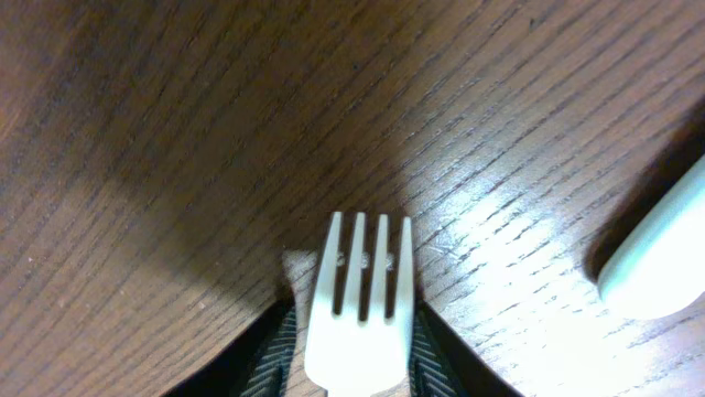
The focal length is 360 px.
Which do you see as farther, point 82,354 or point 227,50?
point 82,354

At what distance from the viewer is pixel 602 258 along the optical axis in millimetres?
85

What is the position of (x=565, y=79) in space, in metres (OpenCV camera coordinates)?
(0.040, -0.022, 0.066)

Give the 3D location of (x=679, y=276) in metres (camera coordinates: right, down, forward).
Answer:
(0.070, 0.017, 0.076)

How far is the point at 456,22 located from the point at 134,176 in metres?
0.073

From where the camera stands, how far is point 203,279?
91 mm

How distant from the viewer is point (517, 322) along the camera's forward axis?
0.096 m

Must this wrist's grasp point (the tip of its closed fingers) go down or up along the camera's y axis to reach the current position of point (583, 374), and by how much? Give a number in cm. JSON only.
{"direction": "down", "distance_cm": 1.8}

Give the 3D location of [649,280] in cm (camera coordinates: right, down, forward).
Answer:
(6.5, 1.8, 7.7)

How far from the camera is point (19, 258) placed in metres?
0.090

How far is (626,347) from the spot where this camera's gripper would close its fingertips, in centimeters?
7.9

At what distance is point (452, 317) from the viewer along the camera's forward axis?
0.314ft

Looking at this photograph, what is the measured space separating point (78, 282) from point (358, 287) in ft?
0.242

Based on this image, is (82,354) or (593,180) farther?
(82,354)

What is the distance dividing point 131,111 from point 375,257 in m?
0.060

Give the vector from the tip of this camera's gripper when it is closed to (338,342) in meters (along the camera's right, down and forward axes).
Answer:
(-0.002, 0.001, -0.007)

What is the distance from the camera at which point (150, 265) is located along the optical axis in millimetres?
90

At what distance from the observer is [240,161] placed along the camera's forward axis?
2.98 inches

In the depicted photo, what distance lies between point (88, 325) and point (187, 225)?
50mm

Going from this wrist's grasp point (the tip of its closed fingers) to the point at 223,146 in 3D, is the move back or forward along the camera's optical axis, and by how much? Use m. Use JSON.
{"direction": "back", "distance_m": 0.021}

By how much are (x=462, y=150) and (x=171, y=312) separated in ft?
0.283

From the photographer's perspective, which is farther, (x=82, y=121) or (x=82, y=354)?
(x=82, y=354)

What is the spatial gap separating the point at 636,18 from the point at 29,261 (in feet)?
0.468

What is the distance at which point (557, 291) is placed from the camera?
9.1 centimetres

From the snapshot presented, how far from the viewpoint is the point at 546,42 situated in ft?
0.208
